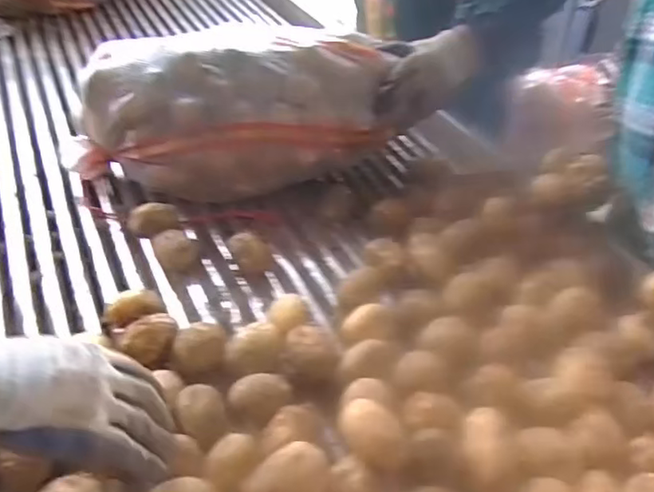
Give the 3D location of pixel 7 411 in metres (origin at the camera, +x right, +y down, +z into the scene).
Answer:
(-0.214, 0.111, 0.407)

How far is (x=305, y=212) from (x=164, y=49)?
30.4 cm

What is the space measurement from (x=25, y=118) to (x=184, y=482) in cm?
79.1

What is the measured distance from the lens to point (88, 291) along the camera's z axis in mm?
726

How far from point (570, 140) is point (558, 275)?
1166 millimetres

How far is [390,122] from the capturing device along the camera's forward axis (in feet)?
2.96

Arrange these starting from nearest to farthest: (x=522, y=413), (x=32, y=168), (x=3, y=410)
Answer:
(x=3, y=410) < (x=522, y=413) < (x=32, y=168)

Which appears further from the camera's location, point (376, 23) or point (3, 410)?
point (376, 23)

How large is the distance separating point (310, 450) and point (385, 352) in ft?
0.49

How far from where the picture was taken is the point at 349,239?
0.86 m

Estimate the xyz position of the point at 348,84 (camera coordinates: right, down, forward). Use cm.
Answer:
(3.2, -23.2, 87.5)

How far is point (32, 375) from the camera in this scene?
1.374 feet

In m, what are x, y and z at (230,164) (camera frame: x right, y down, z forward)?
(-0.136, -0.113, 0.853)

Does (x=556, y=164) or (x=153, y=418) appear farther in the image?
(x=556, y=164)

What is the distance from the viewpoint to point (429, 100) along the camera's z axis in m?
0.90

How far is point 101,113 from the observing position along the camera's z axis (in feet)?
2.72

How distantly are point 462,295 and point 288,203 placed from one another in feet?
1.06

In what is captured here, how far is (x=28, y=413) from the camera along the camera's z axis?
41.3 centimetres

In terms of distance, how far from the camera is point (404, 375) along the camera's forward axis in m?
0.62

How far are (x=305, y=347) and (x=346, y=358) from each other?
0.143 feet

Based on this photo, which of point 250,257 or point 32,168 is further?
point 32,168

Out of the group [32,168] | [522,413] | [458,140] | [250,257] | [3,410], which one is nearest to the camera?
[3,410]

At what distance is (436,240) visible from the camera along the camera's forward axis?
0.80 metres
